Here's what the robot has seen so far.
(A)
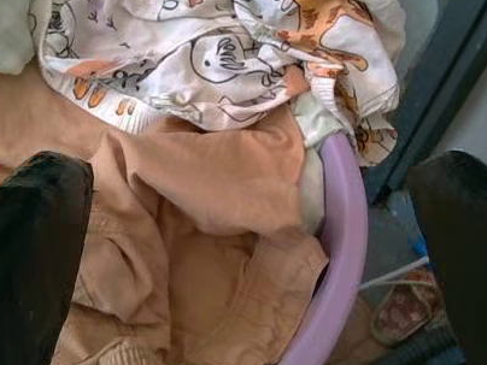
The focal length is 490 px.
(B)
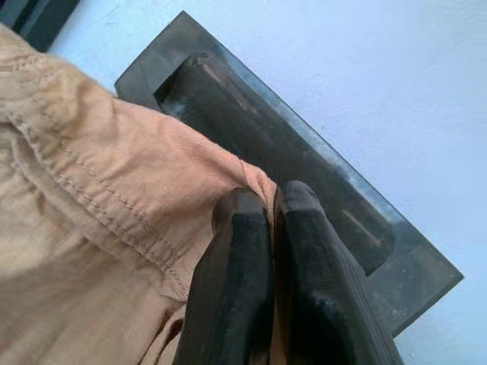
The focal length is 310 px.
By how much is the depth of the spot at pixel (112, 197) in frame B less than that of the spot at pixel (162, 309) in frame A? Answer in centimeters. 16.6
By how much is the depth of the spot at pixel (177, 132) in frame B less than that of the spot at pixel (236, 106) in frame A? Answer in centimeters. 23.4
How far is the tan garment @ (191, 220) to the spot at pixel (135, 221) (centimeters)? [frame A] 2.9
